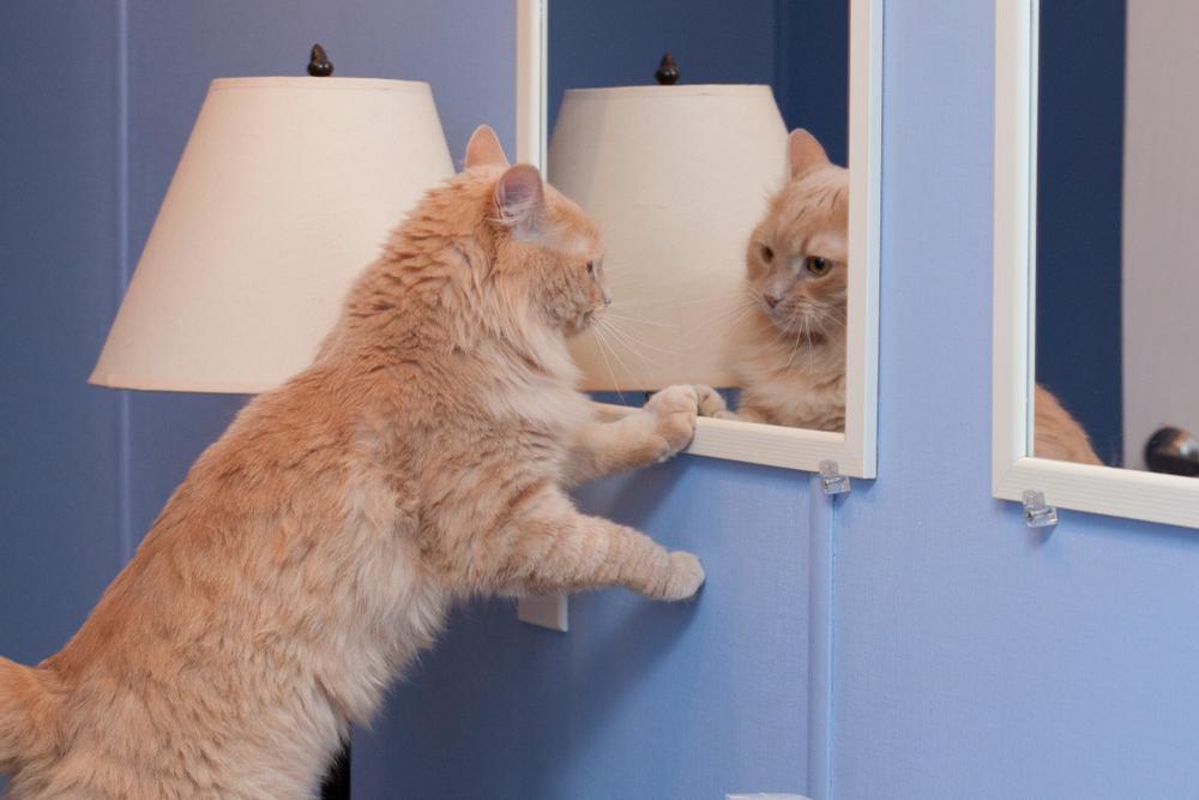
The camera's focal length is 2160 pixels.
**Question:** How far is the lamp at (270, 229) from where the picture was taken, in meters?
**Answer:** 1.81 m.

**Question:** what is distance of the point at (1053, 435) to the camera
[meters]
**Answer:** 1.36 m.

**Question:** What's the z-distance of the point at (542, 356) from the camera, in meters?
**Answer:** 1.68 m.

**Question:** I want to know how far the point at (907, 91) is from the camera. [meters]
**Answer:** 1.45 m.

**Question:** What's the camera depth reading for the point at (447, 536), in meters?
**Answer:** 1.62 m.

